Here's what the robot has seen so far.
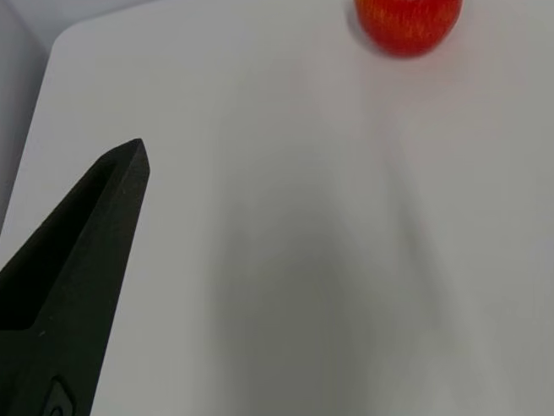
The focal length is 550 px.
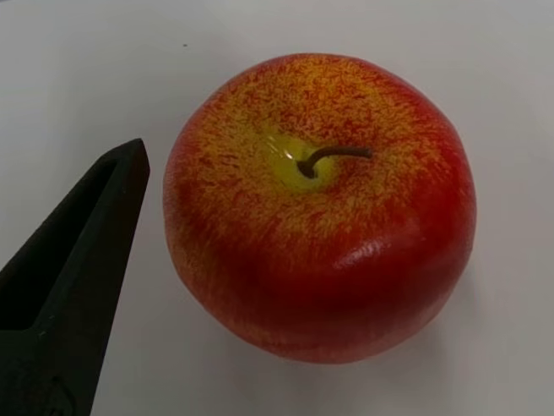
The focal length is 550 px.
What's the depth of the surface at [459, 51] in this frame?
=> Around 0.222m.
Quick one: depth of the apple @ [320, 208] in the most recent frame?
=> Around 0.120m.
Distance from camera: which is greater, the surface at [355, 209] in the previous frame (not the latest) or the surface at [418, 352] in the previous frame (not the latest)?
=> The surface at [355, 209] in the previous frame (not the latest).
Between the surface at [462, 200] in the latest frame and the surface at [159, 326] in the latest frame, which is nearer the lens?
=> The surface at [462, 200] in the latest frame.
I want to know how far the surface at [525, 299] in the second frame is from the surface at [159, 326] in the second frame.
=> Around 0.124m.
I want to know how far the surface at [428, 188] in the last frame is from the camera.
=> Around 0.121m.
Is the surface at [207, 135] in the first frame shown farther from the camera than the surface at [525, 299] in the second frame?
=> Yep.
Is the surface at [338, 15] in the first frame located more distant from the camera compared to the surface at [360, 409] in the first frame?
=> Yep.
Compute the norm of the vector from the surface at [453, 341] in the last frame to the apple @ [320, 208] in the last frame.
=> Around 0.086m.
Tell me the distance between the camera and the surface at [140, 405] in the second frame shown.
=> Around 0.180m.
